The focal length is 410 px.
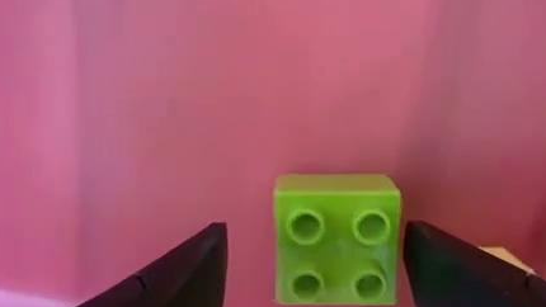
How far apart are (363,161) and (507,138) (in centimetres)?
4.3

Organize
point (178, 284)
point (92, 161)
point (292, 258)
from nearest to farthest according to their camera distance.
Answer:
point (178, 284)
point (292, 258)
point (92, 161)

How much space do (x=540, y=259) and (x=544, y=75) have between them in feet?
0.186

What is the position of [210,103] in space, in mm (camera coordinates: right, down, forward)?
(-19, -15, 125)

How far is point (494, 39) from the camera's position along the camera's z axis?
11.6cm

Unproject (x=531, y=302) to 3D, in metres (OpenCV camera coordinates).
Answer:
(0.040, 0.023, 0.062)

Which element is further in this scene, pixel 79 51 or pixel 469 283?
pixel 79 51

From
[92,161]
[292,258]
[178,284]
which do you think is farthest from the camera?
[92,161]

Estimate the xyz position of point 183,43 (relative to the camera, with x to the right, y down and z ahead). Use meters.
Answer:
(-0.026, -0.032, 0.123)

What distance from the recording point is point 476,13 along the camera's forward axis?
4.53 inches

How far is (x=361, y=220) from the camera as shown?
103 millimetres

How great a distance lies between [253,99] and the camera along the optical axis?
124mm

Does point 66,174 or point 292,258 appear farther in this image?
point 66,174

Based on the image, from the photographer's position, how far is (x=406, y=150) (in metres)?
0.123

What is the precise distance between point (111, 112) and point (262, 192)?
0.053m

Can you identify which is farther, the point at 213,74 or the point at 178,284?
the point at 213,74

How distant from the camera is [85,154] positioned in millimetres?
131

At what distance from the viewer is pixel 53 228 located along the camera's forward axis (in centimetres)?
13.6

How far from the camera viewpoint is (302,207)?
106 mm

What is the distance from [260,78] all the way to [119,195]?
0.059m

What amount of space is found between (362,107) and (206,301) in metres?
0.071

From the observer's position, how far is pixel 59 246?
0.137 meters

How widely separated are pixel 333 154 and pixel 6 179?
106mm
